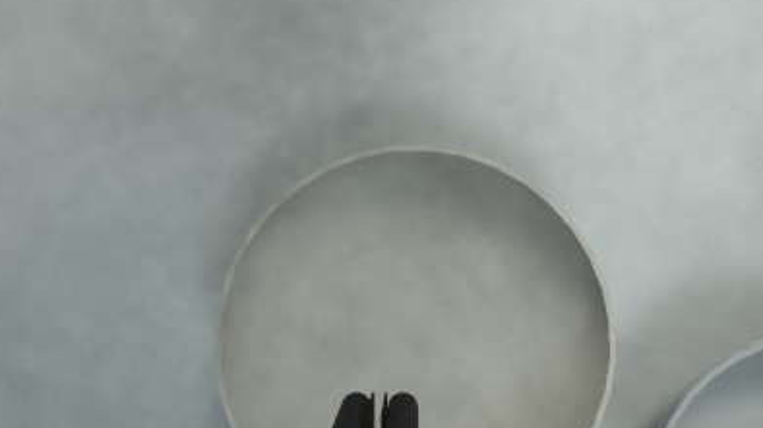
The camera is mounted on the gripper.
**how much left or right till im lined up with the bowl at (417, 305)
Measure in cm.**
Close to 1.0 cm to the right.

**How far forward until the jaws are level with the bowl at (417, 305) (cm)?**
It's 16.3 cm.

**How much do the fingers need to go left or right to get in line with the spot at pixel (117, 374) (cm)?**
16.4 cm to the left.

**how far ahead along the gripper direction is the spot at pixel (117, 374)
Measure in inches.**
6.6 in.

